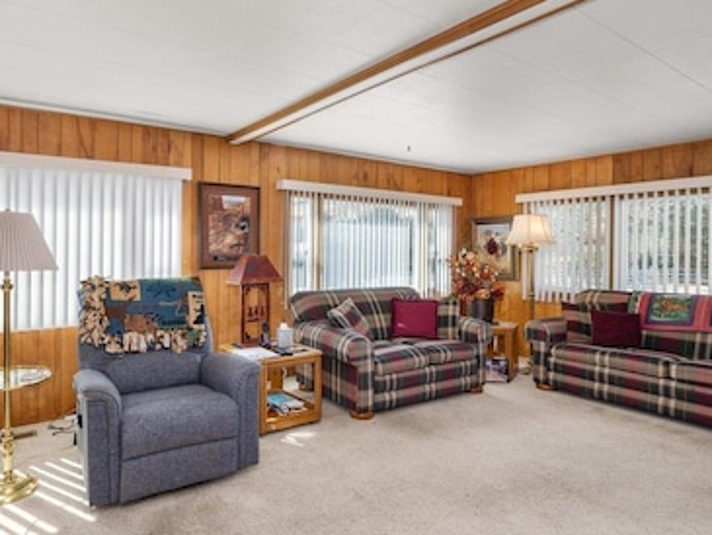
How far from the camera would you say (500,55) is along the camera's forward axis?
274 centimetres

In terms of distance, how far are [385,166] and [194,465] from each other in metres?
4.08

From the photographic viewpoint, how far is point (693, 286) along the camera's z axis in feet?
17.0

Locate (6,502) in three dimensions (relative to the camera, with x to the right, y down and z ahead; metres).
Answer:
(-1.79, 1.20, 2.34)

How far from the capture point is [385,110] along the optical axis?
374 cm

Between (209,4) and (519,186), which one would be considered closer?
(209,4)

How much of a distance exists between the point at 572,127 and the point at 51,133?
13.8 ft

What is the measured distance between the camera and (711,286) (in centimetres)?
509

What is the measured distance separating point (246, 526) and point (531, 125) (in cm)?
369

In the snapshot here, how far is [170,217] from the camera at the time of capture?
13.2ft

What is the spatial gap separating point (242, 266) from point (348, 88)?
148 cm

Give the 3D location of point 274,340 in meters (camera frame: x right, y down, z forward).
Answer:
(-0.71, 0.59, 4.03)

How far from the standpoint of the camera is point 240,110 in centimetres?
359

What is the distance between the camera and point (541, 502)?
2.73 metres

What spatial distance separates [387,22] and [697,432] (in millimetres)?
3609

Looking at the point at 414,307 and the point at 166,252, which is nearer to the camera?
the point at 166,252

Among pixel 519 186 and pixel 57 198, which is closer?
pixel 57 198

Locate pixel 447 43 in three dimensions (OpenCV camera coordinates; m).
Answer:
(0.42, -1.09, 2.42)

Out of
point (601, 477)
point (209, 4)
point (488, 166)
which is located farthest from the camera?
point (488, 166)

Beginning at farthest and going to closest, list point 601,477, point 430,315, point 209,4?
point 430,315
point 601,477
point 209,4

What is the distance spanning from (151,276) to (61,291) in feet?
2.32

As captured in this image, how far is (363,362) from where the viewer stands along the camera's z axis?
3.87 metres

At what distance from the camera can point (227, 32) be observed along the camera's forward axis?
2.27 metres
